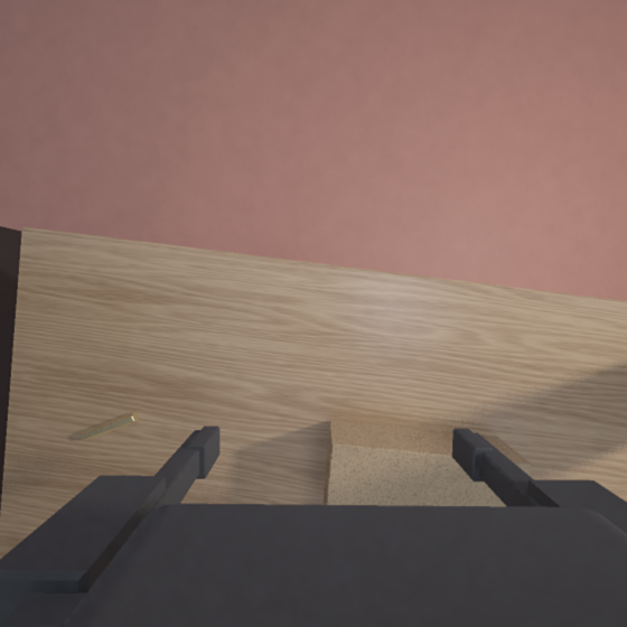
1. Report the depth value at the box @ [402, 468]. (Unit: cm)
~21 centimeters.
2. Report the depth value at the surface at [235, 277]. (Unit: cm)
~25 centimeters.
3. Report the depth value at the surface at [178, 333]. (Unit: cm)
~25 centimeters.
